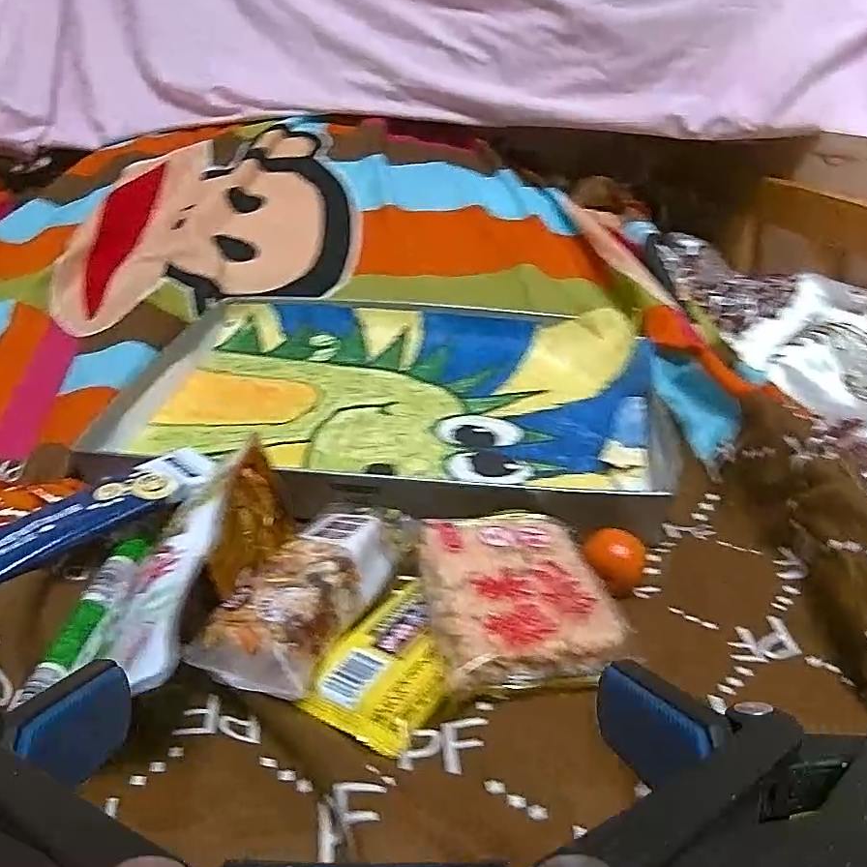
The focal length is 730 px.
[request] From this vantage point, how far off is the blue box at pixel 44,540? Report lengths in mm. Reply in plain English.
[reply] From the viewpoint of this photo, the blue box at pixel 44,540 is 328 mm away.
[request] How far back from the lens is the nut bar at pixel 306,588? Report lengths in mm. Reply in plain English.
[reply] The depth of the nut bar at pixel 306,588 is 290 mm.
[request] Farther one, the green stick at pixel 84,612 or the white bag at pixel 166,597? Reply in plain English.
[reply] Comparing the white bag at pixel 166,597 and the green stick at pixel 84,612, the more distant object is the green stick.
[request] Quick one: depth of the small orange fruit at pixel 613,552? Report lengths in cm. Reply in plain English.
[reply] In this image, the depth of the small orange fruit at pixel 613,552 is roughly 32.5 cm.
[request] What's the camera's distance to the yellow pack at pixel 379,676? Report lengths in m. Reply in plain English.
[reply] The yellow pack at pixel 379,676 has a depth from the camera of 0.279 m.
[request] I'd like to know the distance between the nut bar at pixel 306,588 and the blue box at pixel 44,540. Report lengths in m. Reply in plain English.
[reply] The Euclidean distance from the nut bar at pixel 306,588 to the blue box at pixel 44,540 measures 0.138 m.
